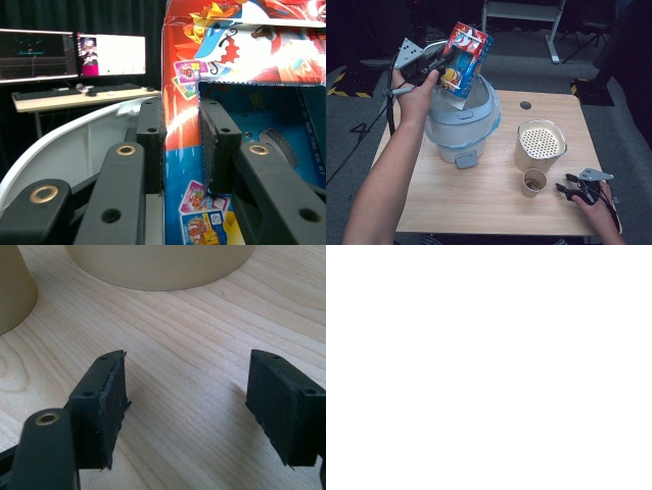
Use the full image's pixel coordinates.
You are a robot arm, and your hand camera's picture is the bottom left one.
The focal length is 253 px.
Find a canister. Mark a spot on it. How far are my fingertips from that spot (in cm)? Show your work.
Where the fingertips would meet: pixel (186, 365), depth ≈ 11.2 cm
Canister: pixel (159, 246), depth ≈ 11.9 cm
Ahead = object depth - fingertip depth = 11.9 - 11.2 = 0.7 cm
Right of the fingertips ≈ -1.2 cm
Down from the fingertips ≈ -5.6 cm
Total distance = √(ahead² + right² + down²) = √(0.7² + (-1.2)² + (-5.6)²) = 5.8 cm
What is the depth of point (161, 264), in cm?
12.8
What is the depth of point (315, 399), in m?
0.063
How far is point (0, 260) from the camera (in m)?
0.106
